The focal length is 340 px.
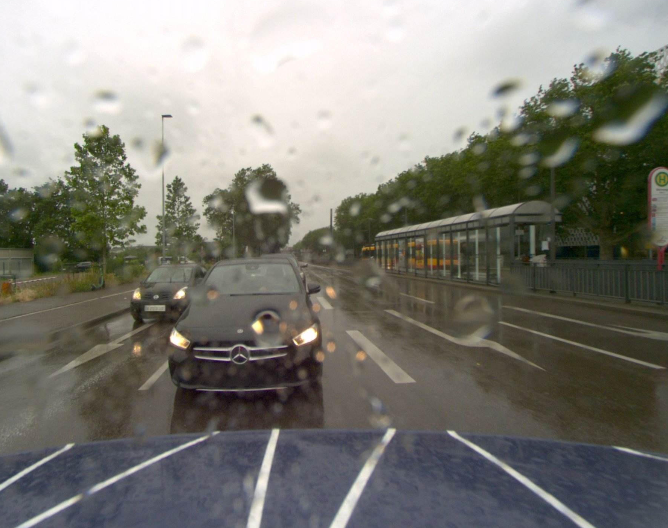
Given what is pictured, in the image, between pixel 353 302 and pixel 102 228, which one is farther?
pixel 102 228

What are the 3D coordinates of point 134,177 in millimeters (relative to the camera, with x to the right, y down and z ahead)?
(-11270, -4897, 17609)

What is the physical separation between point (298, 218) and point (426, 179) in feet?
73.4

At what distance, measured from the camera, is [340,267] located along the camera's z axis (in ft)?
136

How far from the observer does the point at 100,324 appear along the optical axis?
804 centimetres

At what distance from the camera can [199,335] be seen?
11.4 ft

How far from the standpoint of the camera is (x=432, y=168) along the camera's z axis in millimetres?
66060

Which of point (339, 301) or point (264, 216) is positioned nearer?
point (339, 301)

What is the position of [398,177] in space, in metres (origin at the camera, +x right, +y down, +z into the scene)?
(12.33, -17.79, 73.64)

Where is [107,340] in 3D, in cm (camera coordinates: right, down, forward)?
(-493, 166, 673)

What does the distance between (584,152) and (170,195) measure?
3437cm

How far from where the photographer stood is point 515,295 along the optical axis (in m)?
12.4

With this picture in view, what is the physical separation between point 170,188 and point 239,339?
96.1ft

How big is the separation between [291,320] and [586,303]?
31.3 ft

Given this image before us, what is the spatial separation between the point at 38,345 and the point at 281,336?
5.67m

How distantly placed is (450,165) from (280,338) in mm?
47877

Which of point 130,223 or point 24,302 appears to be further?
point 130,223

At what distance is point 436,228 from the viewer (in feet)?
61.5

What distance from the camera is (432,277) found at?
64.7ft

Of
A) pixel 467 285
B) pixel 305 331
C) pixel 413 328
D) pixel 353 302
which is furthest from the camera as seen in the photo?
pixel 467 285

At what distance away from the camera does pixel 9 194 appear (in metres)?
51.4

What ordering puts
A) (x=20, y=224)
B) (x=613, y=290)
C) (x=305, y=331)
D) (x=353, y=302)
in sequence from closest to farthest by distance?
(x=305, y=331)
(x=613, y=290)
(x=353, y=302)
(x=20, y=224)

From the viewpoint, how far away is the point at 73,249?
2066 inches
